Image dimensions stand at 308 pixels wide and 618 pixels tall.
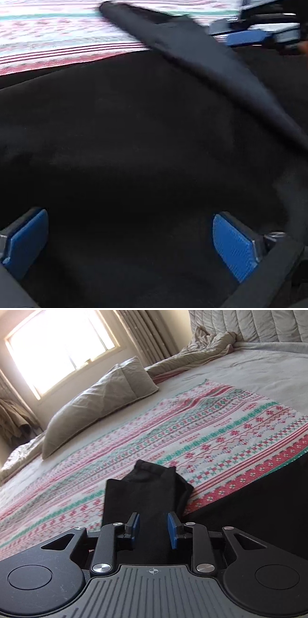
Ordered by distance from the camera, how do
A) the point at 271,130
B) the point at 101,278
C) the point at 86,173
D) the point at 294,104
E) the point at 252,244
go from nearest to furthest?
the point at 252,244 → the point at 101,278 → the point at 86,173 → the point at 271,130 → the point at 294,104

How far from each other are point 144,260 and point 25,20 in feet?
0.979

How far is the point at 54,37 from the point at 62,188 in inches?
8.13

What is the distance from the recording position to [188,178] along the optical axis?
0.670 feet

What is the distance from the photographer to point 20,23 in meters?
0.334

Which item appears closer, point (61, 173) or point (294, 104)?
point (61, 173)

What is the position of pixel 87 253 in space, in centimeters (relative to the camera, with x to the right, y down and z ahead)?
(-3.1, 4.8, 16.2)

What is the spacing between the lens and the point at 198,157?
22.2cm

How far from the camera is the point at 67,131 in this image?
0.663 feet

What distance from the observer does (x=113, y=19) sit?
397mm

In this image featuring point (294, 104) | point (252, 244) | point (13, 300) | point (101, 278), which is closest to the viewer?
point (13, 300)

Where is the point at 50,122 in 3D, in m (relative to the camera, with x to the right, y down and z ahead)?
(-0.062, -0.019, 0.204)

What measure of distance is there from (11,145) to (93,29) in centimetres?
23.5

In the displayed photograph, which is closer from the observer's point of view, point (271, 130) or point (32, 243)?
point (32, 243)

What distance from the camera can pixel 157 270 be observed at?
166 mm

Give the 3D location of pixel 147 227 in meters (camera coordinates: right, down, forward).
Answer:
(-0.003, 0.038, 0.180)

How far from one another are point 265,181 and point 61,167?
0.436 feet

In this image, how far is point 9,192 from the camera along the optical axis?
0.164 meters

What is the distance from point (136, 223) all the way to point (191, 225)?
1.23 inches

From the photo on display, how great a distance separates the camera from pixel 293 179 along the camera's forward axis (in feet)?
0.789

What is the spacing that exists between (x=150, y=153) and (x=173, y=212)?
39mm

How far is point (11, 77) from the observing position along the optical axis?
23.9cm

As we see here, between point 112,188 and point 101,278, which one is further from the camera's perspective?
point 112,188
